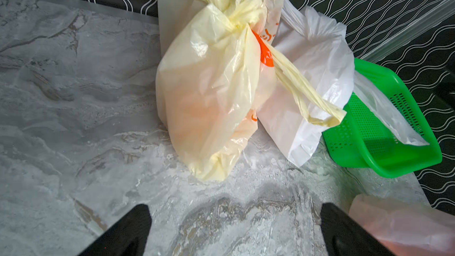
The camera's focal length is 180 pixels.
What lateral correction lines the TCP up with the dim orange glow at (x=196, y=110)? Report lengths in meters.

left by 0.04m

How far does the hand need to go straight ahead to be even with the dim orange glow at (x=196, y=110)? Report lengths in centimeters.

about 10cm

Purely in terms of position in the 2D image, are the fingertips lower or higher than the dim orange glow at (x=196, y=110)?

lower

